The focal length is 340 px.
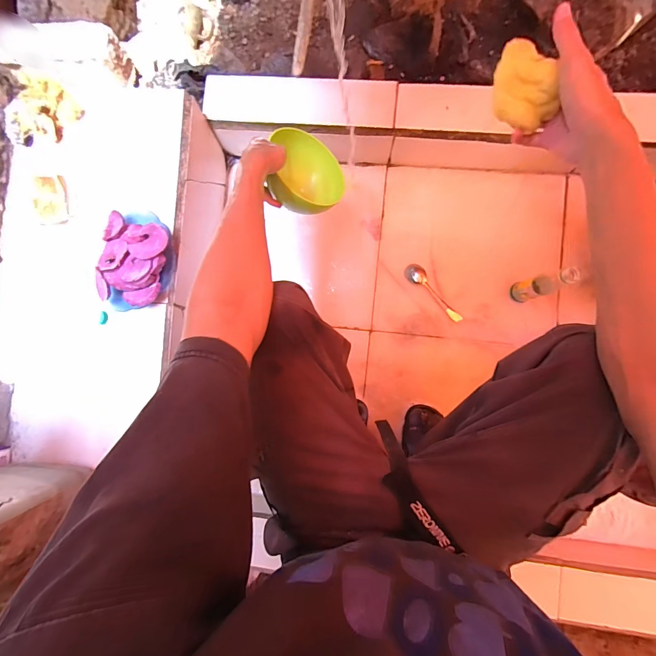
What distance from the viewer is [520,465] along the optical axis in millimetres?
371

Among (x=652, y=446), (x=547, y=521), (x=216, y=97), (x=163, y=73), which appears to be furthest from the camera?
(x=163, y=73)

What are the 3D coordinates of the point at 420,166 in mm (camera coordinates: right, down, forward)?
(214, -377, 812)

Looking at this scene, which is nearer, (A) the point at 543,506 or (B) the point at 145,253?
(A) the point at 543,506

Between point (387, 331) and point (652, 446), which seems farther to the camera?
point (387, 331)

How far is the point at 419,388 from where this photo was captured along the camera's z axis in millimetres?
772

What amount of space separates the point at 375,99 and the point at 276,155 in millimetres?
350

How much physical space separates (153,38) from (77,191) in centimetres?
54.1

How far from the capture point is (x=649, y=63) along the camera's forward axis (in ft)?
2.96

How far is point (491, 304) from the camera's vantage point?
0.78 metres

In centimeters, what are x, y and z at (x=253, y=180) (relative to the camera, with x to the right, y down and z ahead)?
(-9.4, -18.6, 43.1)

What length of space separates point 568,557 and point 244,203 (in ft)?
2.67

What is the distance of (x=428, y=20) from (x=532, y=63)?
58.4cm

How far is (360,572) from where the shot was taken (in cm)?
25.5

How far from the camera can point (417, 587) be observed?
257mm

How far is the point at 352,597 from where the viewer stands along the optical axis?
23.8cm

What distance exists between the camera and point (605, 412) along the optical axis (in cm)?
31.7

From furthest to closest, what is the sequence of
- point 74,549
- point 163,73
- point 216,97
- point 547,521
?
point 163,73 → point 216,97 → point 547,521 → point 74,549

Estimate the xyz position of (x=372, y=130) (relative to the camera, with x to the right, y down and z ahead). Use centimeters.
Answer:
(8.9, -39.7, 69.9)

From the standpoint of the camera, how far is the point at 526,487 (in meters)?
0.37

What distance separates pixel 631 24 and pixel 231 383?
1245 mm

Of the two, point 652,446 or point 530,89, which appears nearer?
point 652,446

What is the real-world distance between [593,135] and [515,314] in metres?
0.47
